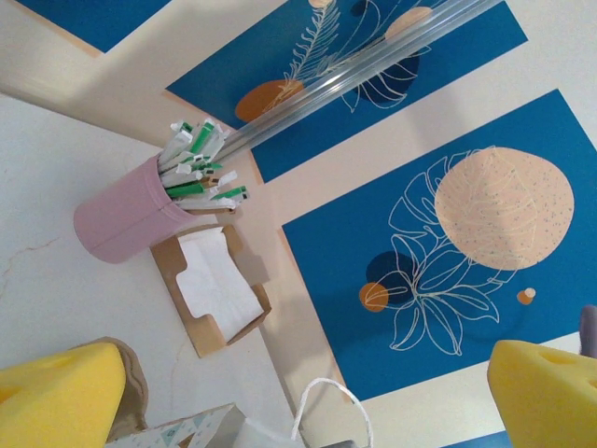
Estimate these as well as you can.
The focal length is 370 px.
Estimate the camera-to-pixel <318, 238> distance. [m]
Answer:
roughly 0.830 m
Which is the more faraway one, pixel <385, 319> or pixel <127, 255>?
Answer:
pixel <385, 319>
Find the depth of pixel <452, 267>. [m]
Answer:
roughly 0.727 m
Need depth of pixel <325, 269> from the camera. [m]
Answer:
roughly 0.819 m
